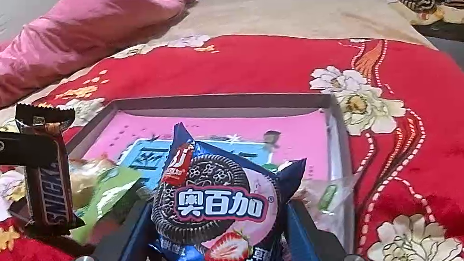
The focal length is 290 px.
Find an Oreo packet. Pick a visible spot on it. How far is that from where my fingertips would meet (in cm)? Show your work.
Where the fingertips would meet: at (222, 211), depth ≈ 12.9 cm
Oreo packet: at (219, 206), depth ≈ 10.6 cm
Forward = object depth − fingertip depth = 10.6 − 12.9 = -2.3 cm
Right of the fingertips ≈ -0.1 cm
Down from the fingertips ≈ -0.8 cm
Straight-line distance = √(forward² + right² + down²) = √((-2.3)² + (-0.1)² + (-0.8)²) = 2.4 cm
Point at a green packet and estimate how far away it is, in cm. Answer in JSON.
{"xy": [114, 193], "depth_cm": 21.2}
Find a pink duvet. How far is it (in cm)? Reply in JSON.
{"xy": [99, 17], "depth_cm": 74.9}
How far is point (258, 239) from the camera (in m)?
0.10
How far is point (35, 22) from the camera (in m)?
0.69
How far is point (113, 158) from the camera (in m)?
0.33
